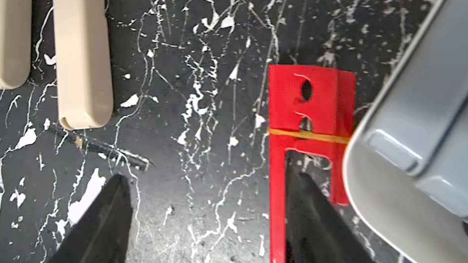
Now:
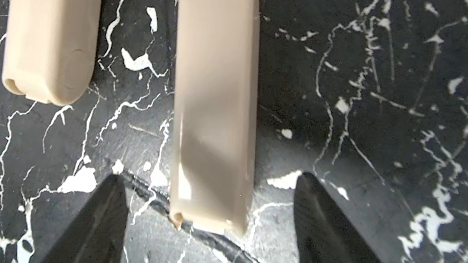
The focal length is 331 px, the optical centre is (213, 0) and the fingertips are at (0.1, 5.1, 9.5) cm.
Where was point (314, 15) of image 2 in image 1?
[133, 11]
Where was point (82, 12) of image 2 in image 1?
[17, 36]
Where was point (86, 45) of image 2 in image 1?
[24, 56]
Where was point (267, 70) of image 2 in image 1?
[115, 45]
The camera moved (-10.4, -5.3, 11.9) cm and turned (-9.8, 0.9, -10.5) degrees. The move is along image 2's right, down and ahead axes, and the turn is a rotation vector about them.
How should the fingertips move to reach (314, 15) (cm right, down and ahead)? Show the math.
Same point in image 1: (133, 11)
Lens distortion: small
Corrected for the turn = (133, 11) rotated by (9.8, -0.9, 10.5) degrees = (131, -61)
Parallax in x = 131 − 314 = -183 px
Pixels from centre = 131 − 213 = -82 px
Depth = (focal length × move right − pixels from centre × move ahead) / parallax = (331 × (-10.4) − (-82) × 11.9) / (-183) = (-3442.4 − (-975.8)) / (-183) = -2466.6 / (-183) = 13.5 cm
Right of the camera = (x − centre x) × depth / focal length = (314 − 213) × 13.5 / 331 = 4.1 cm
Down from the camera = (y − centre y) × depth / focal length = (15 − 0) × 13.5 / 331 = 0.6 cm
Offset = (right, down, depth) − fingertips = (4.1, 0.6, 13.5) − (0.1, 5.1, 9.5) = (4.0, -4.5, 4.0) cm
If I closed now, would that point be between the fingertips? no
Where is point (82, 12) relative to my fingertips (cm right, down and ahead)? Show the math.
Same point in image 1: (17, 36)
Lens distortion: small
Corrected for the turn = (17, 36) rotated by (9.8, -0.9, 10.5) degrees = (11, -58)
Parallax in x = 11 − 82 = -71 px
Pixels from centre = 11 − 213 = -202 px
Depth = (focal length × move right − pixels from centre × move ahead) / parallax = (331 × (-10.4) − (-202) × 11.9) / (-71) = (-3442.4 − (-2403.8)) / (-71) = -1038.6 / (-71) = 14.6 cm
Right of the camera = (x − centre x) × depth / focal length = (82 − 213) × 14.6 / 331 = -5.8 cm
Down from the camera = (y − centre y) × depth / focal length = (12 − 0) × 14.6 / 331 = 0.5 cm
Offset = (right, down, depth) − fingertips = (-5.8, 0.5, 14.6) − (0.1, 5.1, 9.5) = (-5.9, -4.6, 5.1) cm
If I closed now, would that point be between the fingertips? no
